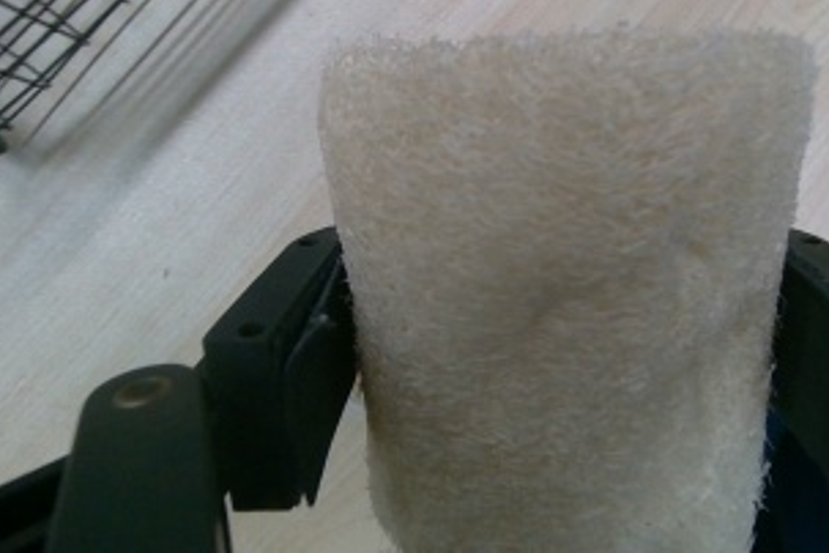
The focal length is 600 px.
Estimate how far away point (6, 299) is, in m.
0.147
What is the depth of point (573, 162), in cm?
6.3
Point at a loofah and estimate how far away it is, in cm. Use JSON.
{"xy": [562, 168], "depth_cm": 6.3}
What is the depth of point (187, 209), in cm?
15.6
